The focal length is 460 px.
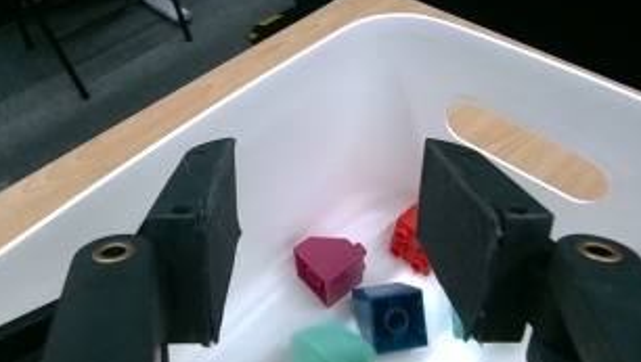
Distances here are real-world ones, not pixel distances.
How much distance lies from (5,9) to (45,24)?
0.712m

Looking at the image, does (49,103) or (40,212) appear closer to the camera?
(40,212)

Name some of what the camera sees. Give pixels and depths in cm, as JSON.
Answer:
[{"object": "magenta block", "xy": [329, 268], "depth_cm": 25.9}, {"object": "teal block", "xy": [329, 360], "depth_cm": 21.9}, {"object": "dark blue block", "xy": [392, 317], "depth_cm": 25.1}]

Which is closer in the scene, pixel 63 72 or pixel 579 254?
pixel 579 254

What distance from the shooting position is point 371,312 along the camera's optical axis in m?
0.249

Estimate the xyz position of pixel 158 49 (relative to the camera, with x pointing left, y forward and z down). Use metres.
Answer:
(0.604, 1.674, -0.490)

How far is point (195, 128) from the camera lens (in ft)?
0.592

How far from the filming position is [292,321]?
0.896 feet

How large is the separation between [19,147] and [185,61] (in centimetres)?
60.7

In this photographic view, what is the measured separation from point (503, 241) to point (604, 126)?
14.8cm

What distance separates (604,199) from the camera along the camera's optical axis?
21.3 centimetres

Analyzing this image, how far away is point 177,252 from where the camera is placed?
3.14 inches

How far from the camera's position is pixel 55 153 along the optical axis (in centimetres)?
133.7

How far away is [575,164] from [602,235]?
0.510 ft

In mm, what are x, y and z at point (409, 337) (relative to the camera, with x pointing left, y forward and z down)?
(-49, 249, 86)

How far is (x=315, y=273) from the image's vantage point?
0.264 m

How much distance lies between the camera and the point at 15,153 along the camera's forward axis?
52.76 inches

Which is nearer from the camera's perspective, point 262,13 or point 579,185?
point 579,185
